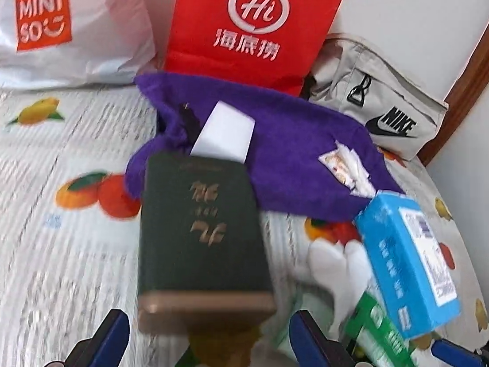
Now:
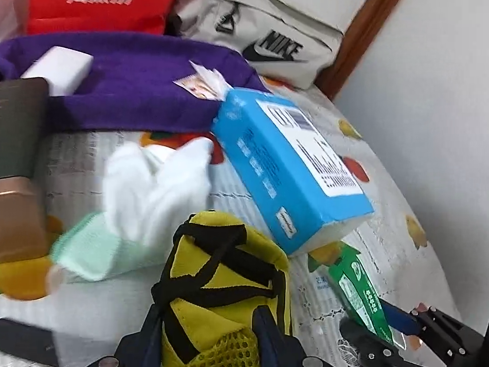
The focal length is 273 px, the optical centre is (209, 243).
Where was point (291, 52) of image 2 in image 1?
[406, 128]
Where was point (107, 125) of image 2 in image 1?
[280, 209]
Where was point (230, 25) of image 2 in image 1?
[360, 97]
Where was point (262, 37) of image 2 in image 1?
[385, 113]
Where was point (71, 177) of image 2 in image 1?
hidden
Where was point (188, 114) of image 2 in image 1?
[343, 208]
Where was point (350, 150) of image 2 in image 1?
[443, 234]
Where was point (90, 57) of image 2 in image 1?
[252, 123]
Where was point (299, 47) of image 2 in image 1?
[413, 124]
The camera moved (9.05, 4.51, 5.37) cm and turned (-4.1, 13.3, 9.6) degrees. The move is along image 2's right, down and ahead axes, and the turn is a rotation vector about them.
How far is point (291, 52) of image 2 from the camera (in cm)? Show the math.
In image 1: (406, 128)
Lens distortion: too large to triangulate
Estimated depth ≈ 39.5 cm
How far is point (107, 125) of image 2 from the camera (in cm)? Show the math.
In image 1: (280, 209)
Lens distortion: too large to triangulate
Estimated depth ≈ 21.1 cm
